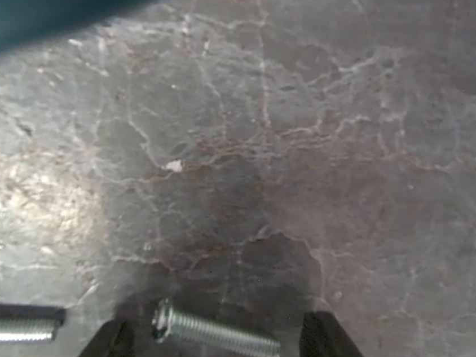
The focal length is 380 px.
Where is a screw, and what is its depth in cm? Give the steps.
Pixel: (172, 322)
Endpoints: (153, 318), (278, 340)
Apparent size = √((278 - 153)² + (340 - 318)²) = 127 px
Real size ≈ 3.5 cm
Depth = focal length · real size / apparent size = 380 · 3.5 / 127 = 10.5 cm
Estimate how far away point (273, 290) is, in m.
0.10
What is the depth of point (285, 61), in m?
0.09
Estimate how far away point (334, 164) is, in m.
0.10
